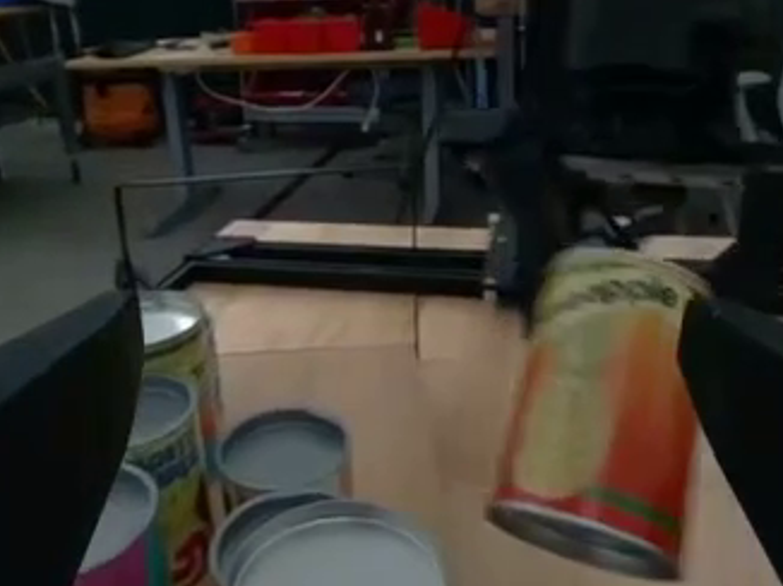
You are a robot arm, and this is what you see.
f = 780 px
1. To get my fingers lined up with the can @ <166, 433>, which way and how far do I move sideways (mm)? Reply in plain English.
Probably 94 mm to the left.
2. Determine the axial distance between the fingertips and the can @ <166, 433>. Answer in mm. Reply in plain English.
About 184 mm.
3. Is the can @ <166, 433> higher or lower than the gripper's aim point in the wrist camera, and by what distance (mm)? Reply in plain English.
153 mm down relative to the gripper axis.
